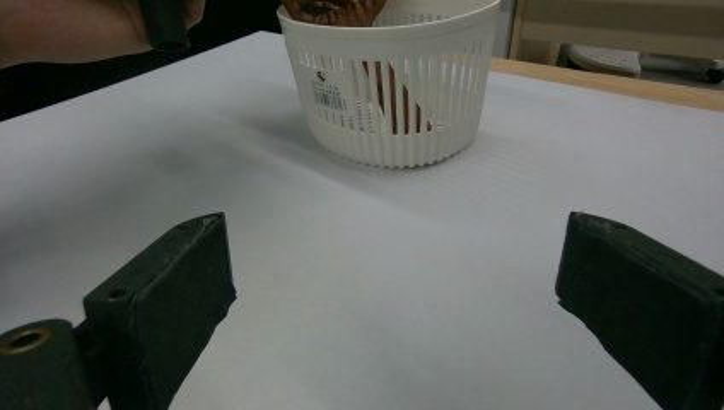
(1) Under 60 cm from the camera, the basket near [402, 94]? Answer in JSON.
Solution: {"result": true}
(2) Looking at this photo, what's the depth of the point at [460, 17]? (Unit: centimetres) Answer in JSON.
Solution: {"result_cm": 21.1}
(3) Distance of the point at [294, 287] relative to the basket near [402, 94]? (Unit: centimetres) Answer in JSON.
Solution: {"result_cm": 13.5}
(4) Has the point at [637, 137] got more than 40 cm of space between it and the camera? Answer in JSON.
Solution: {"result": false}
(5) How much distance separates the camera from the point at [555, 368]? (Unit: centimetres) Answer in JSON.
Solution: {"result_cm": 15.6}
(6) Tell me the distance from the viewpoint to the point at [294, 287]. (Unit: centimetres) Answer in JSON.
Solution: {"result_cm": 20.2}
